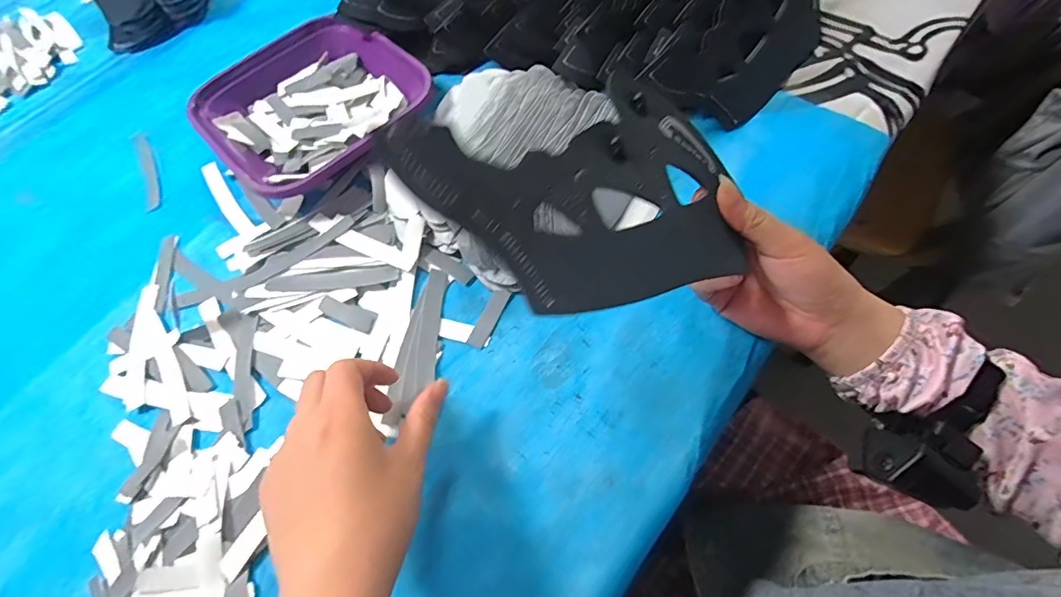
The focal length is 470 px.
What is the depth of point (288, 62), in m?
0.40
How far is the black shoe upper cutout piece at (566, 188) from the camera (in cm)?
22.9
